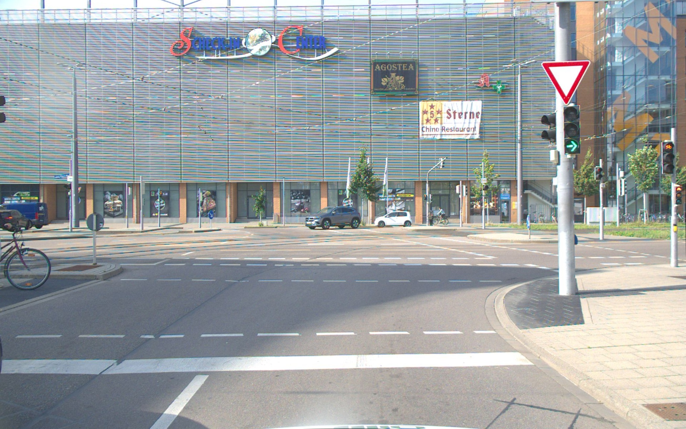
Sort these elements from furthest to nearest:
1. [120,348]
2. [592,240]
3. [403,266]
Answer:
1. [592,240]
2. [403,266]
3. [120,348]

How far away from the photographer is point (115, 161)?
6522 cm

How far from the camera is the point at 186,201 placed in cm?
6573

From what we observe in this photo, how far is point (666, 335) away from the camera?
656 cm

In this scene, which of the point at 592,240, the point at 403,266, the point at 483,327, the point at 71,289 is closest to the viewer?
the point at 483,327

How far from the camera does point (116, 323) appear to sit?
7551 millimetres

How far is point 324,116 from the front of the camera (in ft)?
213

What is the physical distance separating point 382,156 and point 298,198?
1047 centimetres

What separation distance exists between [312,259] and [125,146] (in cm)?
5554

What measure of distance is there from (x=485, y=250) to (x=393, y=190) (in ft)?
149

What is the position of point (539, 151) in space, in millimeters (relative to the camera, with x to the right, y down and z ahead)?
(21930, -6569, 66267)

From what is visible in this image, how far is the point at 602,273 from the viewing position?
13.3 m

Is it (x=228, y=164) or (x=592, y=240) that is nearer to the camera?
(x=592, y=240)

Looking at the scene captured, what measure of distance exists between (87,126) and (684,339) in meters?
68.7

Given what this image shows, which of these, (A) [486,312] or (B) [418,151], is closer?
(A) [486,312]

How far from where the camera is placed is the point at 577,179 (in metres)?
56.9

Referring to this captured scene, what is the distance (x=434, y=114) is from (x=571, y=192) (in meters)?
19.9

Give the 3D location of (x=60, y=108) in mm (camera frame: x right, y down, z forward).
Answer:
(-32643, -11086, 65416)

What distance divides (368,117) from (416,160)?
707 centimetres

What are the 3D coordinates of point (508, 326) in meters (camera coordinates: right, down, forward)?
(2.14, 1.47, 7.72)

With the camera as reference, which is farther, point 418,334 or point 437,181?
point 437,181

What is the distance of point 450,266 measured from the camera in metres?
14.9

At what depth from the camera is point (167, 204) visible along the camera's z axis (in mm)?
65894
